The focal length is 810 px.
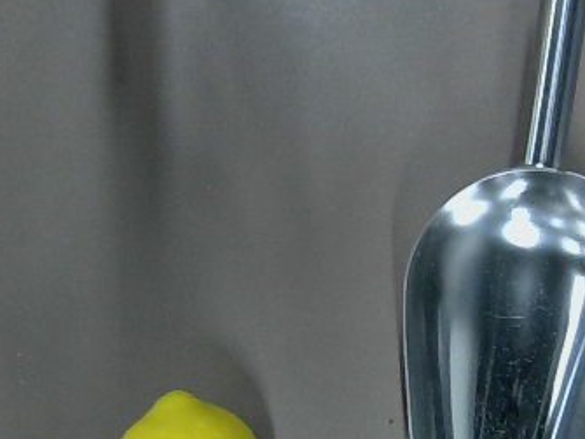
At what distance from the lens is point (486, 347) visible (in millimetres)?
322

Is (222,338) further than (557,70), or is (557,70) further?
(222,338)

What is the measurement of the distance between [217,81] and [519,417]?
0.194 metres

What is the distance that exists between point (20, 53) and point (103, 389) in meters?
0.153

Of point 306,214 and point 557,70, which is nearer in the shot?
point 557,70

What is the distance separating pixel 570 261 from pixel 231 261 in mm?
142

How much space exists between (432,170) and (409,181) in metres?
0.011

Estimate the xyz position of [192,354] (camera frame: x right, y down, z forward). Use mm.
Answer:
(-44, 59, 351)

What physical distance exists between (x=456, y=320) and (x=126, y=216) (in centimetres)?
15.0

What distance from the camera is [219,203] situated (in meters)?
0.359

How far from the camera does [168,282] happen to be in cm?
35.5

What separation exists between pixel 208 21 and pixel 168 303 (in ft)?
0.414

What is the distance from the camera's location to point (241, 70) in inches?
14.40

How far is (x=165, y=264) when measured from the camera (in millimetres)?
356

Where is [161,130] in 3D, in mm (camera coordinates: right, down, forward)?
(-58, -39, 363)

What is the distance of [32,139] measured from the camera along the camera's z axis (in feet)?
1.196

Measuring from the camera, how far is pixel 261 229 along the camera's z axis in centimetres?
35.7

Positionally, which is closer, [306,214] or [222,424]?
[222,424]

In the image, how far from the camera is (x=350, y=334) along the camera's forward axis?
35.1cm

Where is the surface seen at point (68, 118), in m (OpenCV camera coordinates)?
(-0.099, -0.044, 0.365)

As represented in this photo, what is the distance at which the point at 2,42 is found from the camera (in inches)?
14.57
